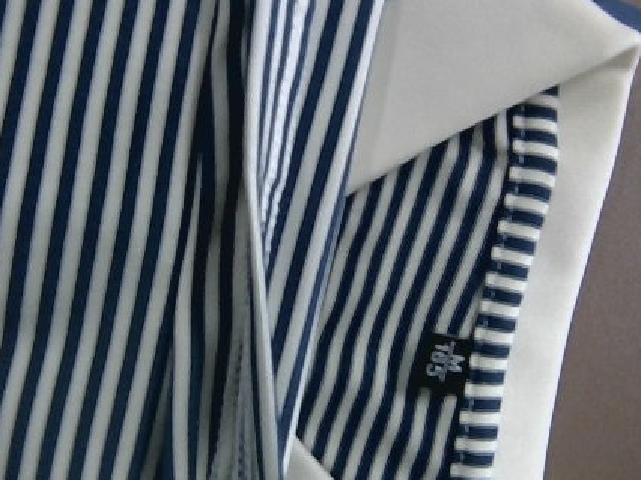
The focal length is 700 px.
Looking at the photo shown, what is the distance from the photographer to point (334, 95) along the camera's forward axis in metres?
0.150

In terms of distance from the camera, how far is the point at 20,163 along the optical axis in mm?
135

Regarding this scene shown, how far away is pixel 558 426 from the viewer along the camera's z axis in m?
0.190

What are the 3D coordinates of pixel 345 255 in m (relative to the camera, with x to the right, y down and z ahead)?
(0.006, 0.004, 0.164)

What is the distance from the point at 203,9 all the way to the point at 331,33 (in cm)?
2.7

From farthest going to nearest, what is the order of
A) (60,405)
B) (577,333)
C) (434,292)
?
(577,333) → (434,292) → (60,405)

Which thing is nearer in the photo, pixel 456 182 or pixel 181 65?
pixel 181 65

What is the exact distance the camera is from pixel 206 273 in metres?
0.146

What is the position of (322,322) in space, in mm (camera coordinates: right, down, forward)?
(1, 20, 164)

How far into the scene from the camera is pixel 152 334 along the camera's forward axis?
0.145 meters

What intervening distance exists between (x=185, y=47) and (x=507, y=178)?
80 mm

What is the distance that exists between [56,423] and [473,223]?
10.4 centimetres

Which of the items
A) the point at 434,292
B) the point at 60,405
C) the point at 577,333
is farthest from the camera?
the point at 577,333

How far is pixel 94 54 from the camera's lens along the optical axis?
0.139m

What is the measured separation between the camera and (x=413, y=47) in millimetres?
158

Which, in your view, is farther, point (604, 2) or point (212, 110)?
point (604, 2)

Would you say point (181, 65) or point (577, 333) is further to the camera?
point (577, 333)

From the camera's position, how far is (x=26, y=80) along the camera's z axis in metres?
0.135

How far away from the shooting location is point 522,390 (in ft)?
0.577

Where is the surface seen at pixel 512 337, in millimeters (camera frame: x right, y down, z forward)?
(47, 24, 173)

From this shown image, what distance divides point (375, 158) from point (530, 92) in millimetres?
39

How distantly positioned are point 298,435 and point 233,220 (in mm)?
55

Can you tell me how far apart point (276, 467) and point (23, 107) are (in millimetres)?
90
